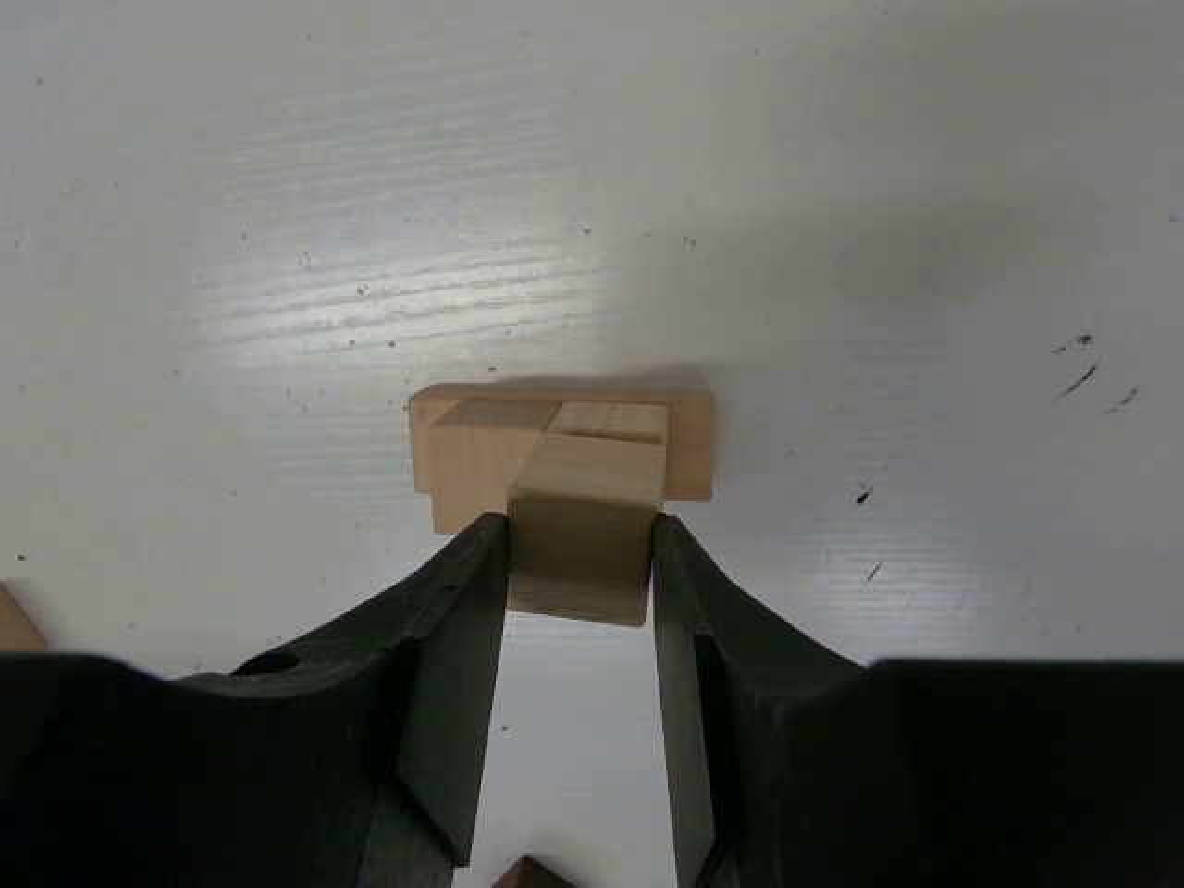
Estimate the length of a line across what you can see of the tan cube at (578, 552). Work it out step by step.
Actual span ≈ 4.0 cm
Endpoints: (571, 616), (593, 436)
Span in the image = √((593 − 571)² + (616 − 436)²) = 181 px
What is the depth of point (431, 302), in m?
0.217
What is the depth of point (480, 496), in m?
0.183
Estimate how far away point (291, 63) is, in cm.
20.1
